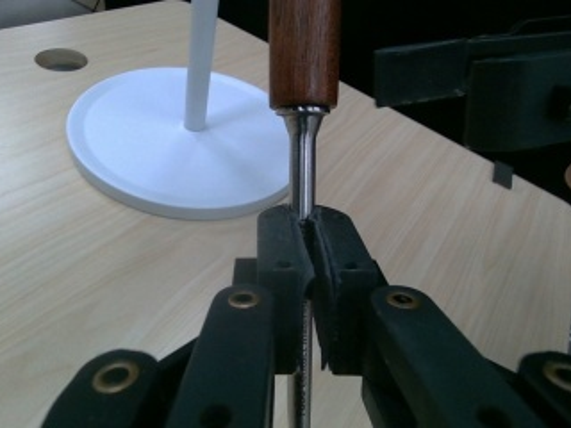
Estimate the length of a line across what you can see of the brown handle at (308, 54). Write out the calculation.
Physical size ≈ 1.5 cm
Edge pixels: (270, 54), (338, 54)
Size in the image = 338 − 270 = 68 px
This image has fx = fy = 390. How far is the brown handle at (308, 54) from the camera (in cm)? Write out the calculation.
Depth = focal length × physical size ÷ size in the image = 390 × 1.5 ÷ 68 = 8.6 cm
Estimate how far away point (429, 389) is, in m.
0.047
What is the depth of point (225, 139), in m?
0.338
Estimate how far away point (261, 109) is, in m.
0.381
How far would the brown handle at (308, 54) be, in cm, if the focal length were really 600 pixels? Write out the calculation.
Depth = focal length × physical size ÷ size in the image = 600 × 1.5 ÷ 68 = 13.2 cm
